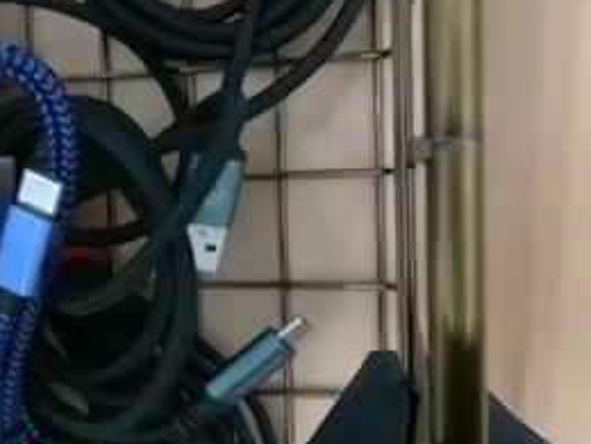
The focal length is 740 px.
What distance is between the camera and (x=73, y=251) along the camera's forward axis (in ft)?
0.626

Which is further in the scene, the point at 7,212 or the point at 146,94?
the point at 146,94

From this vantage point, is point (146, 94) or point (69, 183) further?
point (146, 94)

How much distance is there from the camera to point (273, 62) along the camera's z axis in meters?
0.184

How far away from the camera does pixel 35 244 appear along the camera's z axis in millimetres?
159

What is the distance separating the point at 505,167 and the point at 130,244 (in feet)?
0.312

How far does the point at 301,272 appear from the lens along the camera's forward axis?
0.189 meters

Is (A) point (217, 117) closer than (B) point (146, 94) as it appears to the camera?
Yes

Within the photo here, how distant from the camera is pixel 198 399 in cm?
18.1

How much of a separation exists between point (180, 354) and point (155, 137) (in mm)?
51

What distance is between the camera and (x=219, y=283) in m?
0.195

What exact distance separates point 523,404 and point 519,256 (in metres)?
0.036

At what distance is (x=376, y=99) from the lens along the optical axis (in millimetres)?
179

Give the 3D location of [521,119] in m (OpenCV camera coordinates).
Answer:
(0.052, -0.024, 0.169)

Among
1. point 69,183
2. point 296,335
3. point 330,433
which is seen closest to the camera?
point 330,433

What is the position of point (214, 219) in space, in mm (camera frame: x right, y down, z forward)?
(-19, 0, 179)

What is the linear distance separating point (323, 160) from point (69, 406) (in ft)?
0.287

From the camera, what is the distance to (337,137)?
18.3 centimetres

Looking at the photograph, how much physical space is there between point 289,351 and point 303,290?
0.016 meters

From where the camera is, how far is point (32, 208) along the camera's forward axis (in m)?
0.158

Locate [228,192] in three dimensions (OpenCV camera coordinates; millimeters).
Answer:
(-16, -7, 179)

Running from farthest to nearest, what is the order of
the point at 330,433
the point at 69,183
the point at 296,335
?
the point at 296,335, the point at 69,183, the point at 330,433
